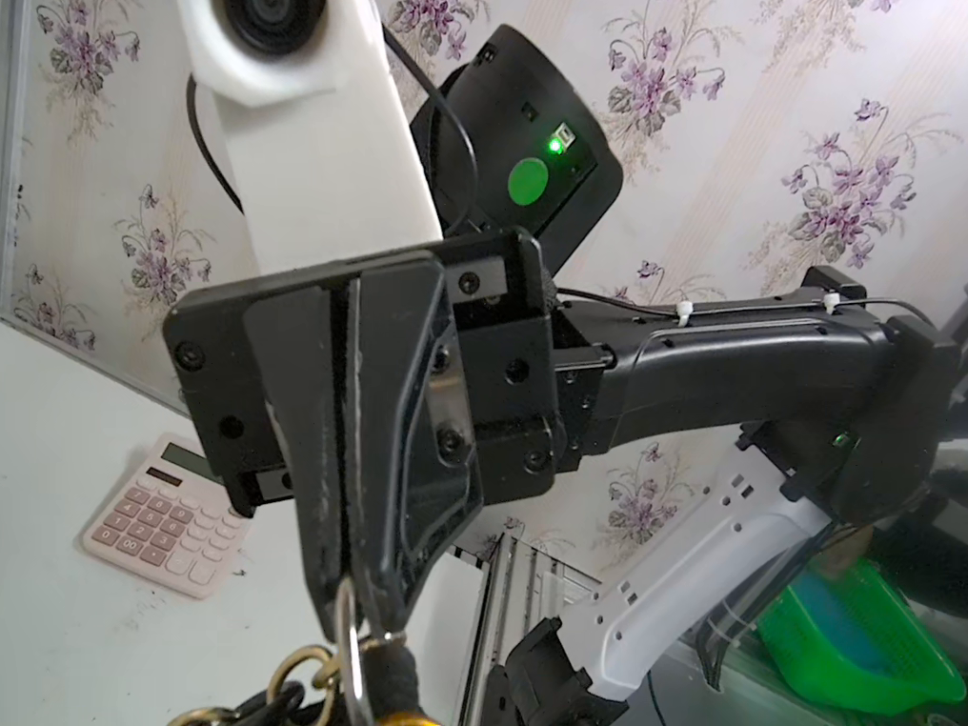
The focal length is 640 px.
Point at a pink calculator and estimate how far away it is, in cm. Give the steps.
Location: (166, 529)
Edges: (121, 483), (228, 573)
Span in pixels = √((228 - 121)² + (573 - 483)²) = 140 px
Actual span ≈ 13.0 cm
Depth = focal length × actual span / span in pixels = 640 × 13.0 / 140 = 59.4 cm
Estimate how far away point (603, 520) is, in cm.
82.0
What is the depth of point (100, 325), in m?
0.828
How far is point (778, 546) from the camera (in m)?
0.414
